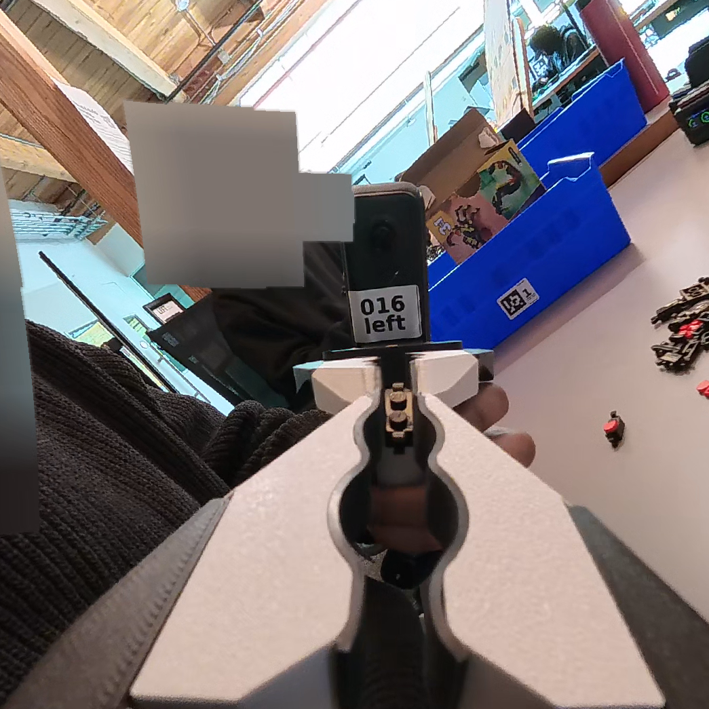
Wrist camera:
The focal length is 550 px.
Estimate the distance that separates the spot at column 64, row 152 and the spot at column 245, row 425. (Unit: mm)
~1950 mm
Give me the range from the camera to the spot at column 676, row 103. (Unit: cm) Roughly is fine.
~76 cm
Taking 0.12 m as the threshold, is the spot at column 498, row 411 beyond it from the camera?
yes
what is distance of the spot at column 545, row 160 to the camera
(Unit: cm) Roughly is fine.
~92 cm
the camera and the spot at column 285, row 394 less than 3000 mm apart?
yes
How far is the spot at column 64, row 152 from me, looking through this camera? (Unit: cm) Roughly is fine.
~206 cm
